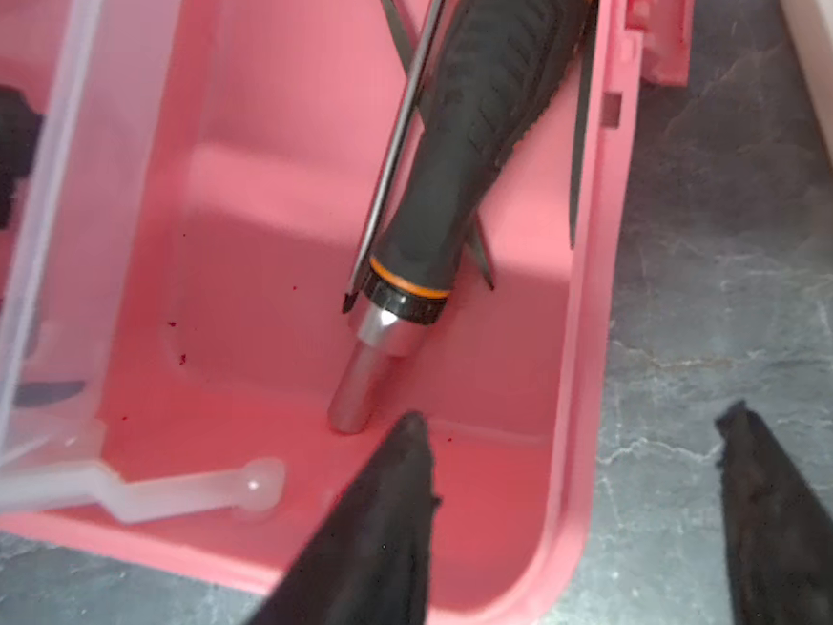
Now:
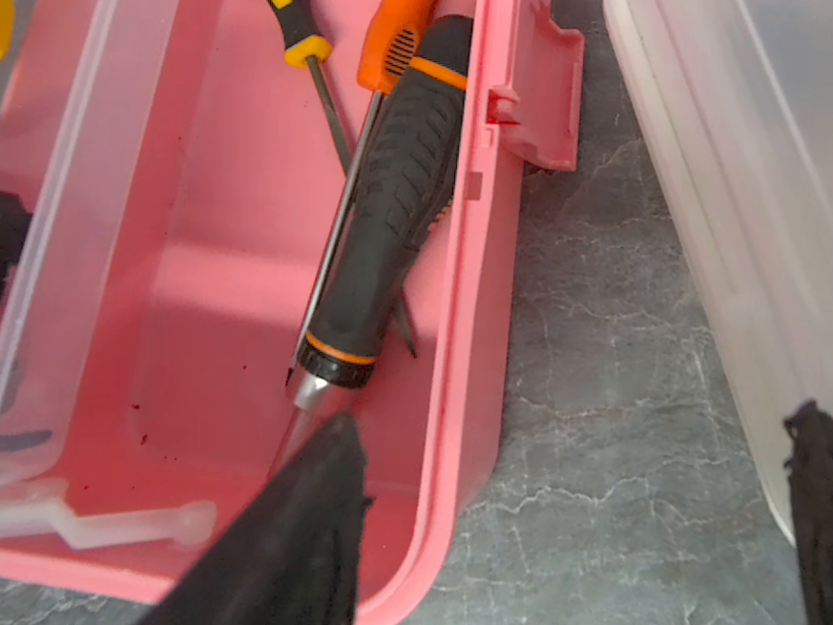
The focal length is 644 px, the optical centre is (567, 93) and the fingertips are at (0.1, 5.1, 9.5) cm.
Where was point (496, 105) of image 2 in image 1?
[634, 6]
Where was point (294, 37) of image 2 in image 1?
out of view
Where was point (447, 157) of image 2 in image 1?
[542, 64]
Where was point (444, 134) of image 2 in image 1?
[539, 35]
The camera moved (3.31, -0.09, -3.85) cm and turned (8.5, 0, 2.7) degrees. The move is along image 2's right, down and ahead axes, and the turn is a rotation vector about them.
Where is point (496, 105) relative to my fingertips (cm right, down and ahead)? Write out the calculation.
In image 1: (634, 6)
Lens distortion: small
With the camera's turn undone = (634, 6) rotated by (-8.5, 0, -2.7) degrees = (631, 99)
Shift in x = 631 - 496 = 135 px
Pixels from centre = 631 - 567 = 64 px
Depth = (focal length * move right - pixels from centre * move ahead) / shift = (644 * 3.31 - 64 * (-3.85)) / 135 = (2131.64 - (-246.4)) / 135 = 2378.04 / 135 = 17.6 cm
Right of the camera = (x - centre x) * depth / focal length = (496 - 567) * 17.6 / 644 = -1.9 cm
Down from the camera = (y - centre y) * depth / focal length = (105 - 93) * 17.6 / 644 = 0.3 cm
Offset = (right, down, depth) - fingertips = (-1.9, 0.3, 17.6) - (0.1, 5.1, 9.5) = (-2.0, -4.8, 8.1) cm
Between the fingers? no
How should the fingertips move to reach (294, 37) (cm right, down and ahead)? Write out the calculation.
In image 1: out of view, so can't triangulate
Depth by eye: about 25.7 cm
Right of the camera = (x - centre x) * depth / focal length = (294 - 567) * 25.7 / 644 = -10.9 cm
Down from the camera = (y - centre y) * depth / focal length = (37 - 93) * 25.7 / 644 = -2.2 cm
Offset = (right, down, depth) - fingertips = (-10.9, -2.2, 25.7) - (0.1, 5.1, 9.5) = (-11.0, -7.3, 16.2) cm
Between the fingers? no
